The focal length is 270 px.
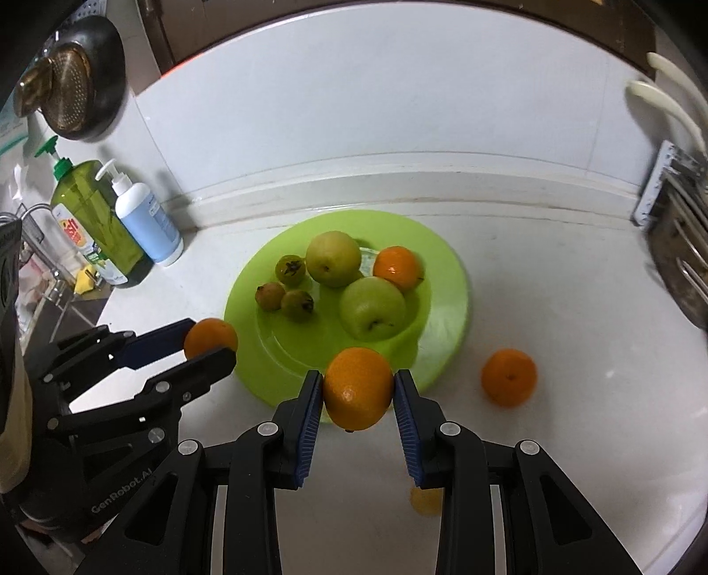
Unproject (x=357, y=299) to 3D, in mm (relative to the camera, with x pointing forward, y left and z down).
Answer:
(189, 0, -3)

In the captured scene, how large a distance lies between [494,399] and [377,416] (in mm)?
102

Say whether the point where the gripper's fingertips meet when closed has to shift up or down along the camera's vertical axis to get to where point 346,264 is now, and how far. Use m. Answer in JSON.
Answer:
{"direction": "up", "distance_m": 0.070}

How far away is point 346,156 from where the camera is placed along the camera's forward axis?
291 mm

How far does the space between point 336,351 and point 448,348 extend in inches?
3.45

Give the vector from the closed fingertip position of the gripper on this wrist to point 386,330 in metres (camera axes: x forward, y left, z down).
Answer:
(0.065, -0.020, -0.018)

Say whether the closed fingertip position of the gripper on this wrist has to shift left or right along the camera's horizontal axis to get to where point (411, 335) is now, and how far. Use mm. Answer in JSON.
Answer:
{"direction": "right", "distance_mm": 41}

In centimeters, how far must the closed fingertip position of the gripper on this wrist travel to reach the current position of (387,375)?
2.1

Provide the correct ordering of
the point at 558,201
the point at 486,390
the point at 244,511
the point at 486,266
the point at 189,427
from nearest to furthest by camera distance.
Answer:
the point at 244,511
the point at 486,390
the point at 189,427
the point at 486,266
the point at 558,201

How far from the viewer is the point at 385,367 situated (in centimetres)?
11.4

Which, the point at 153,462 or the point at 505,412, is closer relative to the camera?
the point at 153,462

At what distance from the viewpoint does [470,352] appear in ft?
0.667

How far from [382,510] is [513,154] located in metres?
0.382

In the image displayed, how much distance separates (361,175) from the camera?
29.7 centimetres

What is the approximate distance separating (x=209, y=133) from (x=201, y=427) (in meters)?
0.334

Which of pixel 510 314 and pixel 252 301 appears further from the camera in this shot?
pixel 252 301

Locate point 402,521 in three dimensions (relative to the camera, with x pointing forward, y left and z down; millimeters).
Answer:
(140, -30, 147)

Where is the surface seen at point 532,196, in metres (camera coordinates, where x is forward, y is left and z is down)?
(0.283, -0.227, -0.140)

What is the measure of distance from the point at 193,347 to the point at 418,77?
30.6cm

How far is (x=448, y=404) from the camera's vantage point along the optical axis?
0.183 m

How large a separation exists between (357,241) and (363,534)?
263 millimetres

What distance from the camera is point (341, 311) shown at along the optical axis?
19.6 cm

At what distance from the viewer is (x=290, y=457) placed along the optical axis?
7.0 cm

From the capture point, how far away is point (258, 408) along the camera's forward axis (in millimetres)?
203

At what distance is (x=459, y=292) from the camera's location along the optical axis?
0.701 ft

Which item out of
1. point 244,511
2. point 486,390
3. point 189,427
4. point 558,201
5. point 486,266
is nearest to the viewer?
point 244,511

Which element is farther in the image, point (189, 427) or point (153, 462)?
point (189, 427)
